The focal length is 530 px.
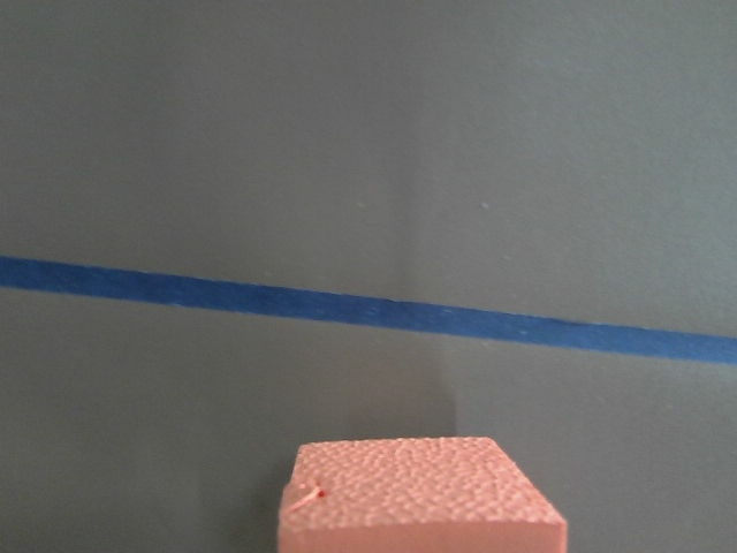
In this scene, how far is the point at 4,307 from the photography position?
174 mm

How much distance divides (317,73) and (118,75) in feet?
0.218

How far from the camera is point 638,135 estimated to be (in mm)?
191

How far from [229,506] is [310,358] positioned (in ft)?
0.181

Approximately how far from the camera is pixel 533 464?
18.4 centimetres

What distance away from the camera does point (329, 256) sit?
7.14 inches

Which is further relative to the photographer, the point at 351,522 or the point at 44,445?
the point at 44,445

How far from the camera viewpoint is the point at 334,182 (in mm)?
183

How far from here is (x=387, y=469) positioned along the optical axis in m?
0.141

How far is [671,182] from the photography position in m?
0.192

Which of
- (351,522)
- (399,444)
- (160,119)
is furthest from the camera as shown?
(160,119)

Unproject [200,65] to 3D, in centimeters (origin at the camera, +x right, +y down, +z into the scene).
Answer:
(-5.7, -7.2, 18.0)

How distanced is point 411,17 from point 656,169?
0.103 metres

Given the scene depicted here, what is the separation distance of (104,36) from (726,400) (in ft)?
0.819

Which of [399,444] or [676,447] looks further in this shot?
[676,447]

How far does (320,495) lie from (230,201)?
0.100 m

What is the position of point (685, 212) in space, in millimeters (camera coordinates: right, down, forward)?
(114, -24, 192)

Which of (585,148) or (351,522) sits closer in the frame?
(351,522)

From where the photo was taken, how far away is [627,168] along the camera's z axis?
0.625ft

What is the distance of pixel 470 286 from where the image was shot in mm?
185

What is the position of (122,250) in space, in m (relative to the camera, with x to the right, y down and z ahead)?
(-0.081, -0.009, 0.177)

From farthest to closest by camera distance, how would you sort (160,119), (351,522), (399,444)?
(160,119), (399,444), (351,522)

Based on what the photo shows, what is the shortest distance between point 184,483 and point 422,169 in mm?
132
